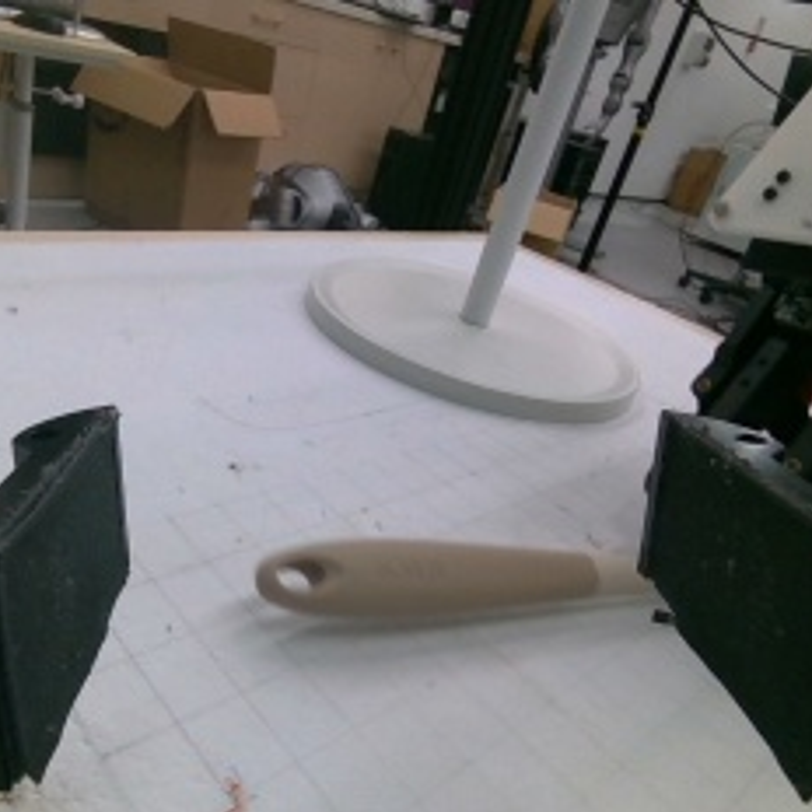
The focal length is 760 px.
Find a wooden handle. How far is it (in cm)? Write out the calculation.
Location: (358, 579)
Edge pixels: (453, 544), (453, 614)
Apparent size = 614 - 544 = 70 px
Actual size: about 2.1 cm
Depth = focal length * actual size / apparent size = 760 * 2.1 / 70 = 22.8 cm
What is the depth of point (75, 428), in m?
0.089
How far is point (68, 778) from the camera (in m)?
0.168
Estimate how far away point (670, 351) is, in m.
0.555
